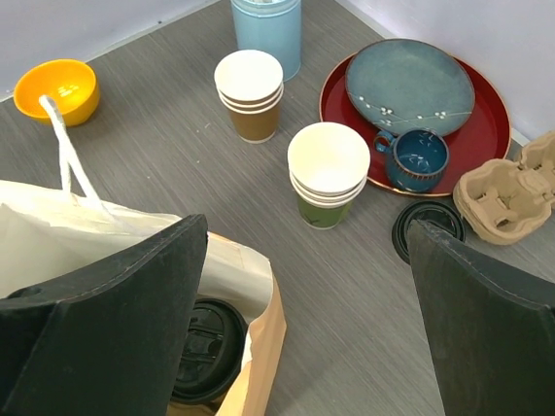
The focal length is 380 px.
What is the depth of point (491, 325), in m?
0.08
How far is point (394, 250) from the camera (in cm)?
51.1
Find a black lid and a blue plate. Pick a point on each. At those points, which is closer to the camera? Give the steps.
Black lid: pixel (434, 212), depth ≈ 48.6 cm
Blue plate: pixel (404, 85), depth ≈ 63.6 cm
Comparison: 48.6 < 63.6
Closer to the camera: black lid
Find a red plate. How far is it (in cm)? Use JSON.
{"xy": [482, 139], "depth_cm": 60.3}
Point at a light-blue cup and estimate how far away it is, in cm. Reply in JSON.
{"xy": [268, 27], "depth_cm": 54.3}
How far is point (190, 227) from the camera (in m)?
0.13
